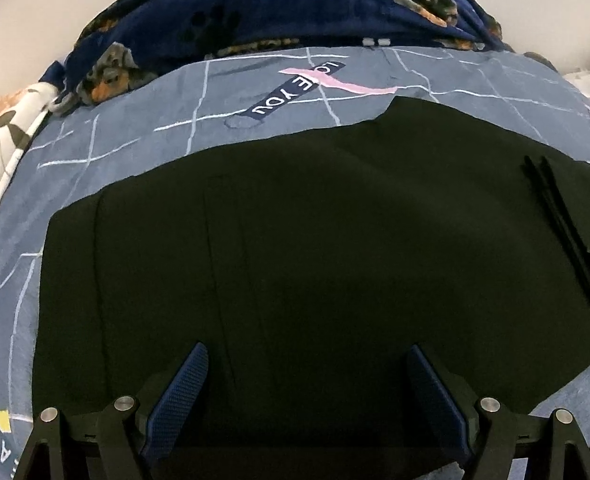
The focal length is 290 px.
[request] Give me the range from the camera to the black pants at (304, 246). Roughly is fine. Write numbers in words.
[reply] thirteen centimetres
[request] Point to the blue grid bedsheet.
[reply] (125, 132)
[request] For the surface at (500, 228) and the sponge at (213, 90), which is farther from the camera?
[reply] not in this picture
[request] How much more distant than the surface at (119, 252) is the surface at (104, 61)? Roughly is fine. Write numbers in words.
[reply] fifteen centimetres
